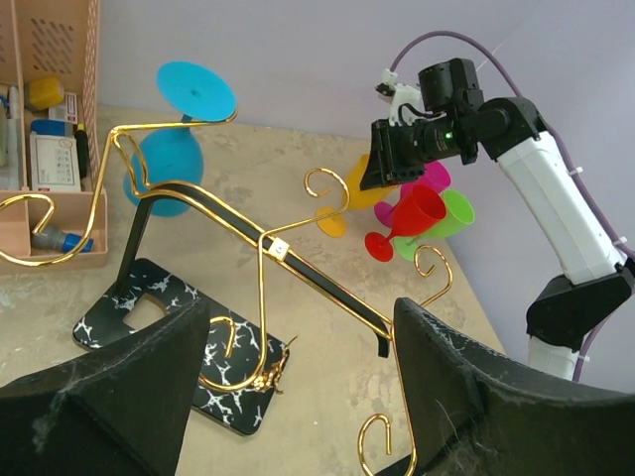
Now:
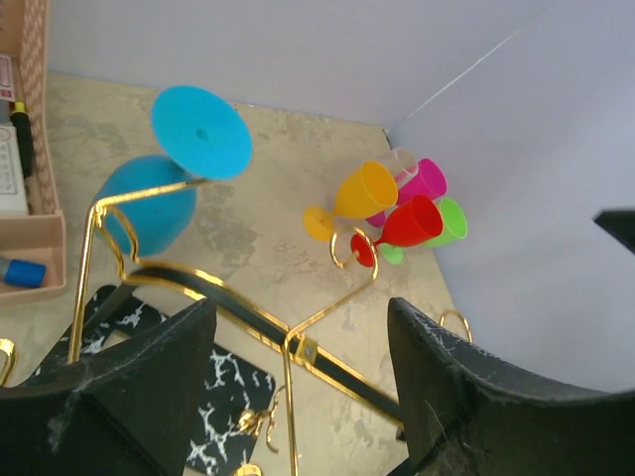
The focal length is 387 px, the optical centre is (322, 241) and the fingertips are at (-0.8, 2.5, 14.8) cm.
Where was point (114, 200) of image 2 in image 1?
[127, 127]
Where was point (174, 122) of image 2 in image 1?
[174, 83]
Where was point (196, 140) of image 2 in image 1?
[191, 96]
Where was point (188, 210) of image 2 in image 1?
[196, 169]
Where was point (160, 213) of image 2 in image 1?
[170, 167]
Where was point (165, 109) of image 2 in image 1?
[168, 75]
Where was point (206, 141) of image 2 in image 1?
[199, 98]
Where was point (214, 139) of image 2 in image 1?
[206, 97]
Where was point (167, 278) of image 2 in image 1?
[172, 189]
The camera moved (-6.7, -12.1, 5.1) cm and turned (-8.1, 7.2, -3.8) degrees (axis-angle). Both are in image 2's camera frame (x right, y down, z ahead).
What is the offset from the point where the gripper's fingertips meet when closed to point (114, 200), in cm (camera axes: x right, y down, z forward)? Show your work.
Match in image 1: (127, 127)
Lens distortion: small
Corrected for the turn = (127, 127) rotated by (8.1, -7.2, 3.8) degrees = (59, 36)
Shift in y = 36 - 200 = -164 px
Pixels from centre = 36 - 241 = -205 px
Depth = (focal length * move down - pixels from centre * move ahead) / shift = (387 * (-12.1) - (-205) * 5.1) / (-164) = (-4682.7 - (-1045.5)) / (-164) = -3637.2 / (-164) = 22.2 cm
Right of the camera = (x - centre x) * depth / focal length = (114 - 322) * 22.2 / 387 = -11.9 cm
Down from the camera = (y - centre y) * depth / focal length = (200 - 241) * 22.2 / 387 = -2.4 cm
Offset = (right, down, depth) - fingertips = (-11.9, -2.4, 22.2) - (-0.8, 2.5, 14.8) = (-11.1, -4.9, 7.4) cm
Between the fingers? no
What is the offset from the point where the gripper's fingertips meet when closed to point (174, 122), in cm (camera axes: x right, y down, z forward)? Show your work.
Match in image 1: (174, 83)
Lens distortion: small
Corrected for the turn = (174, 83) rotated by (8.1, -7.2, 3.8) degrees = (115, -10)
Shift in y = -10 - 122 = -132 px
Pixels from centre = -10 - 241 = -251 px
Depth = (focal length * move down - pixels from centre * move ahead) / shift = (387 * (-12.1) - (-251) * 5.1) / (-132) = (-4682.7 - (-1280.1)) / (-132) = -3402.6 / (-132) = 25.8 cm
Right of the camera = (x - centre x) * depth / focal length = (174 - 322) * 25.8 / 387 = -9.9 cm
Down from the camera = (y - centre y) * depth / focal length = (122 - 241) * 25.8 / 387 = -7.9 cm
Offset = (right, down, depth) - fingertips = (-9.9, -7.9, 25.8) - (-0.8, 2.5, 14.8) = (-9.1, -10.4, 11.0) cm
Between the fingers? no
